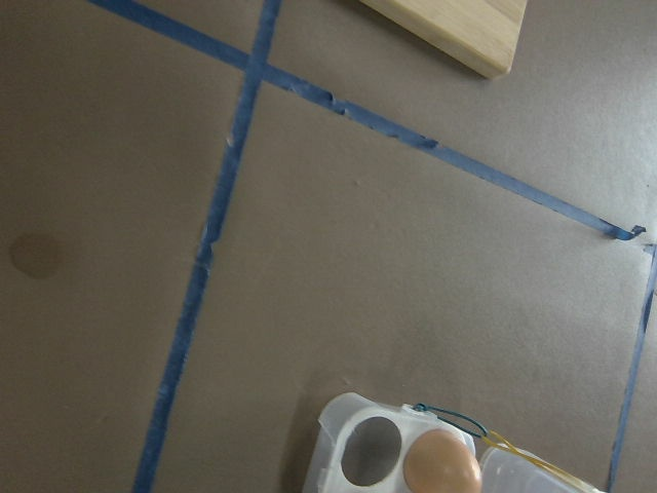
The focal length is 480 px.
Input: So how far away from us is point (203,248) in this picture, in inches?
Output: Approx. 10.5 in.
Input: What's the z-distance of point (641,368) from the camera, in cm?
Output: Approx. 43.9 cm.
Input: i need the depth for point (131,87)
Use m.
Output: Approx. 0.248 m.
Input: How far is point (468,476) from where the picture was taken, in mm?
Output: Approx. 284 mm.
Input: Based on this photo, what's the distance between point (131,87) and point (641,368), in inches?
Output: Approx. 18.7 in.
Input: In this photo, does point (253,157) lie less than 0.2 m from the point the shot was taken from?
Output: Nope.
